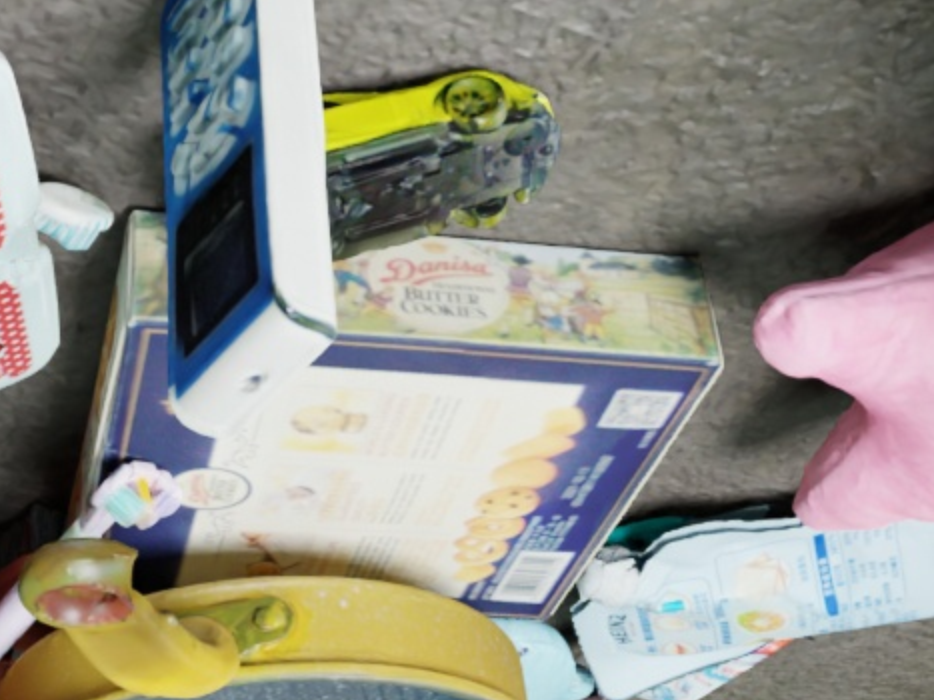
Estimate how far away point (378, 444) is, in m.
0.587
